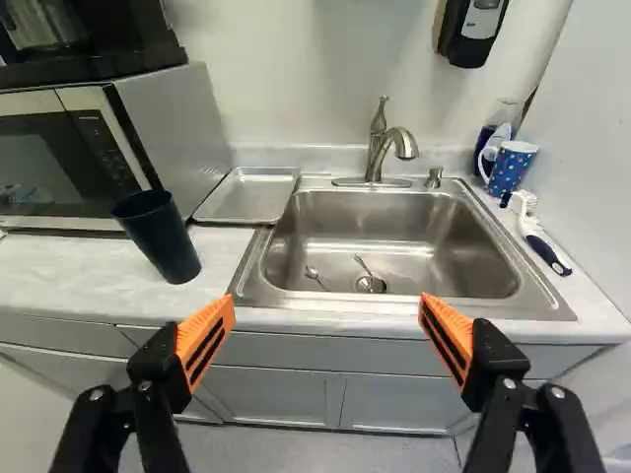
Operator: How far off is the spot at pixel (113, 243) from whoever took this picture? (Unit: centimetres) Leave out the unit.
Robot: 57.1
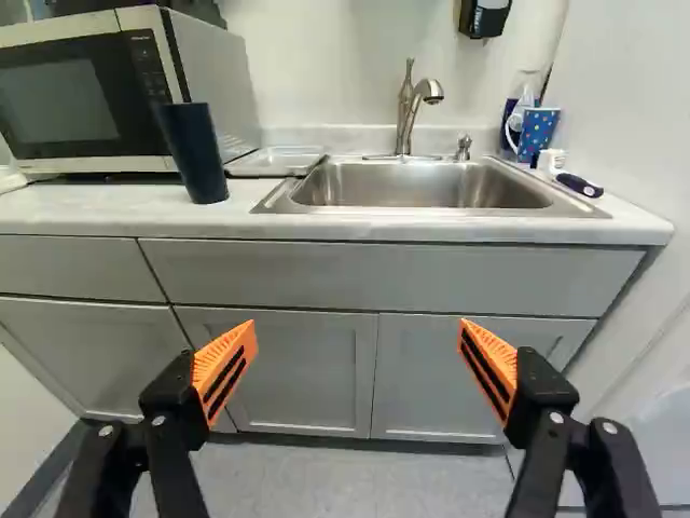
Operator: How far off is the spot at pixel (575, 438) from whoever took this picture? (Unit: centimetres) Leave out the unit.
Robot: 10.2
